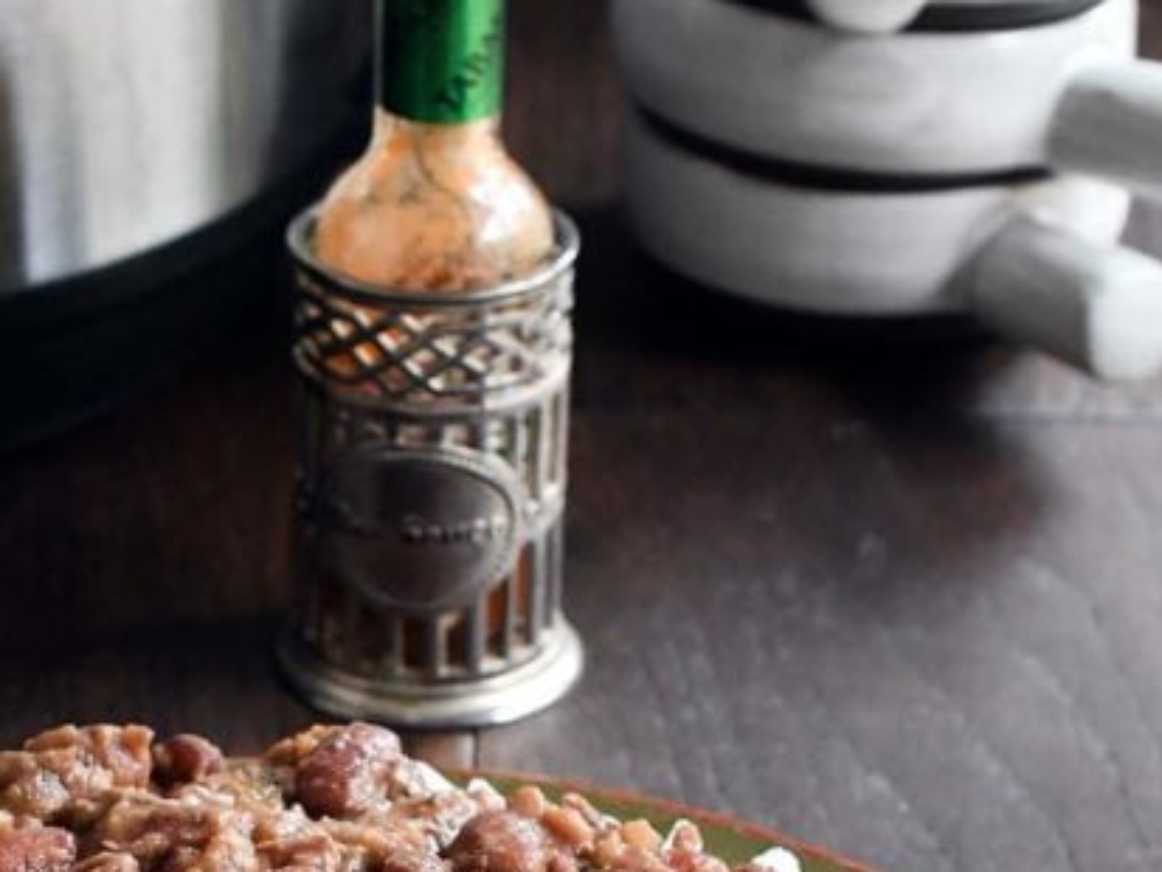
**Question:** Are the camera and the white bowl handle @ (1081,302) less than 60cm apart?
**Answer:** No.

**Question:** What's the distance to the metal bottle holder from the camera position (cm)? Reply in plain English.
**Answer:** About 96.5cm.

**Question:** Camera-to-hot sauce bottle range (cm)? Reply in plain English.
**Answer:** Roughly 94.5cm from the viewpoint.

